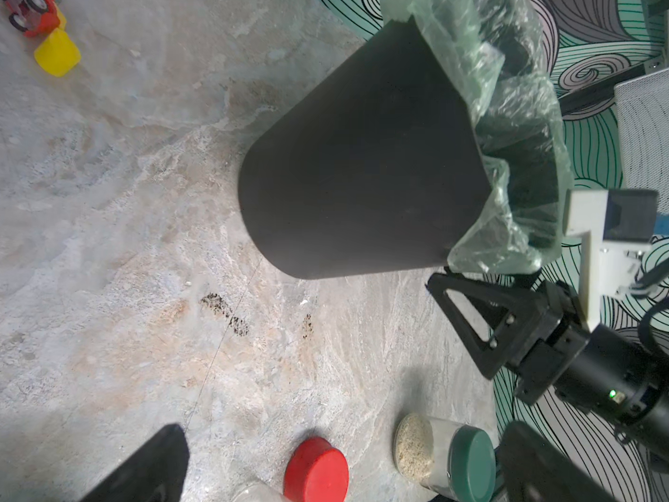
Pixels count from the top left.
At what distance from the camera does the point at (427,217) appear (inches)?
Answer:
~8.4 inches.
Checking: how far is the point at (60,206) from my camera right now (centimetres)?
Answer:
~24.4 centimetres.
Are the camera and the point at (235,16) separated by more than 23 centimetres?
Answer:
Yes.
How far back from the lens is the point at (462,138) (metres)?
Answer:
~0.177 metres.
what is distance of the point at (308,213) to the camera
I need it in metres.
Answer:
~0.278 metres.
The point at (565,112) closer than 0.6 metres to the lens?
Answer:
No.
